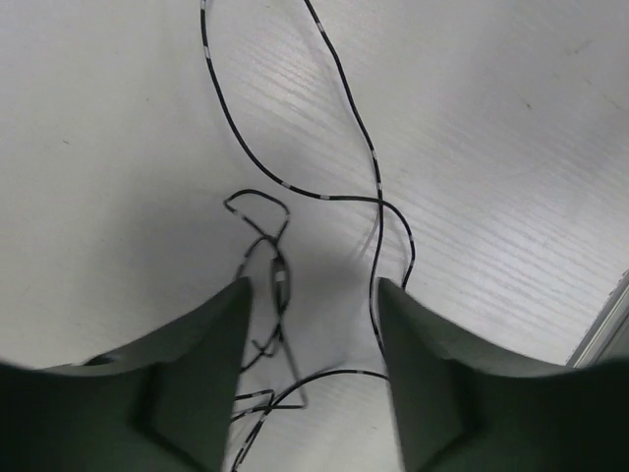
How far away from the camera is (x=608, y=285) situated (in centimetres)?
16.2

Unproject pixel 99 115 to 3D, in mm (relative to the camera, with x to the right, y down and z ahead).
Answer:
(-68, -44, 128)

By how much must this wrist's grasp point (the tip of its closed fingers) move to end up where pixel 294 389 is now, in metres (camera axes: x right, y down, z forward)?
(-0.002, 0.043, 0.010)

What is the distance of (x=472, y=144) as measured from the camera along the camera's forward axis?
14.2 centimetres

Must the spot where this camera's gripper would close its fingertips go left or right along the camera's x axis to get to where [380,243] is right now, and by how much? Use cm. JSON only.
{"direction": "right", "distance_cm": 3.1}

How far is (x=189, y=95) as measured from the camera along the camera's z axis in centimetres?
13.0

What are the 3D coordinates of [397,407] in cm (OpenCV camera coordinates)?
(2.8, 4.9, 11.5)

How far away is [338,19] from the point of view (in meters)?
0.130

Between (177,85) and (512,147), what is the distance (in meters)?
0.125

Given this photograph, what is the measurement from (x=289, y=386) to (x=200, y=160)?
96 mm

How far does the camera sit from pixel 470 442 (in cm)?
6.2

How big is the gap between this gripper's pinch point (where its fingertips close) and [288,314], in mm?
11

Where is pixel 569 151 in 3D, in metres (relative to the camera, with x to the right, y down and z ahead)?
(0.105, -0.037, 0.146)

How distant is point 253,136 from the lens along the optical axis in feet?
0.446

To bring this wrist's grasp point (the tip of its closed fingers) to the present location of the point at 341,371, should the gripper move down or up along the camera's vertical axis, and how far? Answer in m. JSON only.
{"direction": "down", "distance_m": 0.034}

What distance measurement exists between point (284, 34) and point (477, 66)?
7.0 cm

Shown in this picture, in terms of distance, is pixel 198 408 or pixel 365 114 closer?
pixel 198 408

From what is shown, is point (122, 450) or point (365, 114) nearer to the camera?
point (122, 450)

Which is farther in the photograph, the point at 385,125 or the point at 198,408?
the point at 385,125

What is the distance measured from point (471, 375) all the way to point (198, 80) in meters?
0.121

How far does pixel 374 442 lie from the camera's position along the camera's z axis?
0.168 m

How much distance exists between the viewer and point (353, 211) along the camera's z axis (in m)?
0.144

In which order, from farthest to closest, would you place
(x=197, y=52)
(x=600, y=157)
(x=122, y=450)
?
(x=600, y=157), (x=197, y=52), (x=122, y=450)

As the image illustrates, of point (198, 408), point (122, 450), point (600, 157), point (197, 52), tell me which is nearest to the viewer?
point (122, 450)

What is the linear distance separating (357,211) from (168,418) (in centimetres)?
9.7

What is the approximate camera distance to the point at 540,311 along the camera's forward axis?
16.1 cm

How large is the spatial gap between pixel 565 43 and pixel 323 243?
0.382 ft
